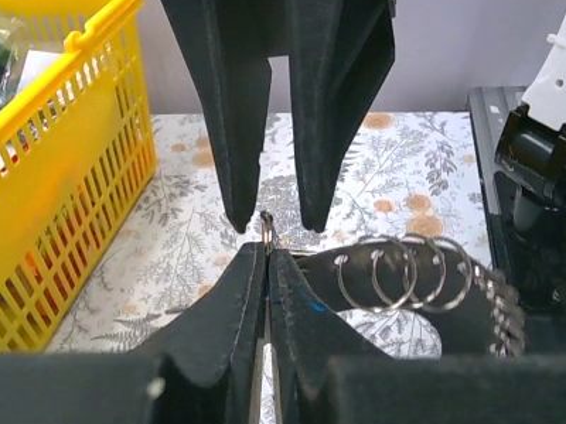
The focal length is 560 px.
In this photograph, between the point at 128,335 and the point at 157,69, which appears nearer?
the point at 128,335

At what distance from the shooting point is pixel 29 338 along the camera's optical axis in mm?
504

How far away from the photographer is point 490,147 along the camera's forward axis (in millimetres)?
695

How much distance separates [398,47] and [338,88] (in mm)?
637

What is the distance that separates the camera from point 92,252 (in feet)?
1.947

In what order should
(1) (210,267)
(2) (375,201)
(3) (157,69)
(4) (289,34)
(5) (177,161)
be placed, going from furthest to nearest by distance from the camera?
(3) (157,69), (5) (177,161), (2) (375,201), (1) (210,267), (4) (289,34)

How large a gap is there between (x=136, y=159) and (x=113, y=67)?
127 mm

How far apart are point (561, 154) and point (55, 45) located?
1.763ft

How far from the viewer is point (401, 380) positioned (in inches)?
1.30

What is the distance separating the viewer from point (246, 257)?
129 mm

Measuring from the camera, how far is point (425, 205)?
2.063 ft

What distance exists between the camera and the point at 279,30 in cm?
20.2

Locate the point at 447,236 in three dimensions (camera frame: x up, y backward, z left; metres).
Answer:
(-0.026, -0.590, -0.174)

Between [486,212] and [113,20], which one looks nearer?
[113,20]

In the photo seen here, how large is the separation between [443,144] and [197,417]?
0.706m

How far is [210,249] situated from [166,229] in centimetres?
6.8

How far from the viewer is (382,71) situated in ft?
0.656

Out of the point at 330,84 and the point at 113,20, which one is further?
the point at 113,20

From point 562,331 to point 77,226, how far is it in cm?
46.5

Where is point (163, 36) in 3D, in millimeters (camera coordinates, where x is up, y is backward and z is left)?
(257, -797, 174)

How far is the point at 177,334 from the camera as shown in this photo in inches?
3.37

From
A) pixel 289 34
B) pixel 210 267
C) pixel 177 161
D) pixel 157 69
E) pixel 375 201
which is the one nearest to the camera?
pixel 289 34

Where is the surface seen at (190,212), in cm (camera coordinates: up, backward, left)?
(0.0, -66.5, 11.1)
